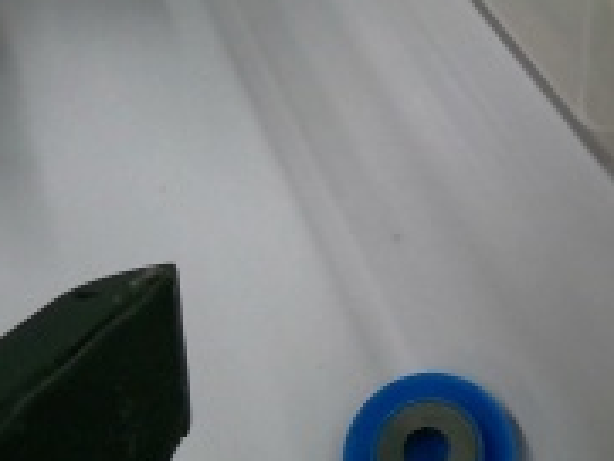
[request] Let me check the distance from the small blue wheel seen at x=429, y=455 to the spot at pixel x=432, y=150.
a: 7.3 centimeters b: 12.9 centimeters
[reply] a
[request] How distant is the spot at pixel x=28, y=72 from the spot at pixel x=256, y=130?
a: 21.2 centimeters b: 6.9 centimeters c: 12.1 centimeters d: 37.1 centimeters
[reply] b
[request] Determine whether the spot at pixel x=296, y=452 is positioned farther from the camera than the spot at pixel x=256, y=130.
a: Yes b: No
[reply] b
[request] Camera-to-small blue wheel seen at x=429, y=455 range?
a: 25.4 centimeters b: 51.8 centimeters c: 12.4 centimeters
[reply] c
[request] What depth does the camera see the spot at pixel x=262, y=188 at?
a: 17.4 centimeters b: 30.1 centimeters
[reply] a
